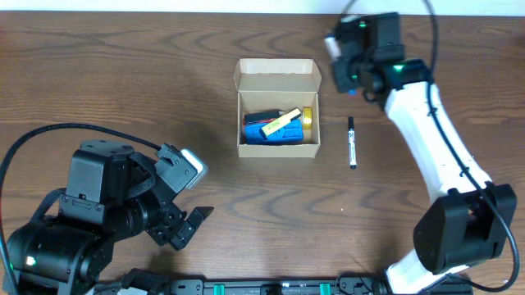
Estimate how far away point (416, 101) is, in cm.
52.4
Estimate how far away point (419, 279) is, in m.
0.58
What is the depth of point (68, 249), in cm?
35.2
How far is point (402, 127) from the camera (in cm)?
54.3
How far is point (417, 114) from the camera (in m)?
0.51
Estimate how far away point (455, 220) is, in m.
0.43
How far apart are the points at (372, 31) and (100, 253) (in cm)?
50.6
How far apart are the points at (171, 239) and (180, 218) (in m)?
0.06
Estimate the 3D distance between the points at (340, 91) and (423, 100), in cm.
22.7
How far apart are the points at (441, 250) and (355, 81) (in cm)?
35.2
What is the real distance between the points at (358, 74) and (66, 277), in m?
0.55
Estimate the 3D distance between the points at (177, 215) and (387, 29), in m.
0.42
